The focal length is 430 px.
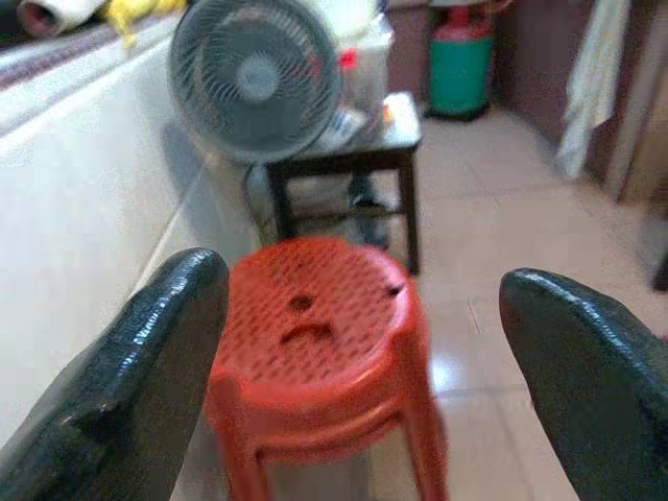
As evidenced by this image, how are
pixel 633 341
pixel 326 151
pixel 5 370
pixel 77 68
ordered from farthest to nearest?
pixel 326 151 → pixel 77 68 → pixel 5 370 → pixel 633 341

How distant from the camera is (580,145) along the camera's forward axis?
1.361m

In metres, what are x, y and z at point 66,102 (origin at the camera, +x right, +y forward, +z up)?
(-0.287, 0.442, 0.156)

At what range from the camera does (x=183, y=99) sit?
0.598 meters

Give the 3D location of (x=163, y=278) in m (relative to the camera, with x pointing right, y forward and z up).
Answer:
(-0.033, 0.080, -0.005)

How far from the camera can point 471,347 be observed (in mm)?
971

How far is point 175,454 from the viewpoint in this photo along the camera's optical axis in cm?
7.5

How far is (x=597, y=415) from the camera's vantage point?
0.227 feet

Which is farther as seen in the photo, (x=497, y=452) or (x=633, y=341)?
(x=497, y=452)

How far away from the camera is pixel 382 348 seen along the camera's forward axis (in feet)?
1.526

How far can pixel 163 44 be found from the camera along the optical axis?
2.306ft

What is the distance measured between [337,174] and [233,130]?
0.401m

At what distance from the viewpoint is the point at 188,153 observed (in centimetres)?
74.3

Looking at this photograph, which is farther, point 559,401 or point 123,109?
point 123,109

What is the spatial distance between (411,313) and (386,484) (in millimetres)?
458

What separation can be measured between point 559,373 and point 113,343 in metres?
0.078

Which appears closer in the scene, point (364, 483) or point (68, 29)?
point (68, 29)

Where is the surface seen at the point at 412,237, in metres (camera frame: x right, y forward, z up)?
(0.194, 1.099, 0.033)

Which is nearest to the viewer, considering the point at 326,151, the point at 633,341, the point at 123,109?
the point at 633,341

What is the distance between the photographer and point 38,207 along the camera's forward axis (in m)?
0.386

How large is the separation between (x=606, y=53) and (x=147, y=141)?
1275 mm

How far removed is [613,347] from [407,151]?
3.031 ft

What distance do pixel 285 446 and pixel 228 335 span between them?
0.456 feet
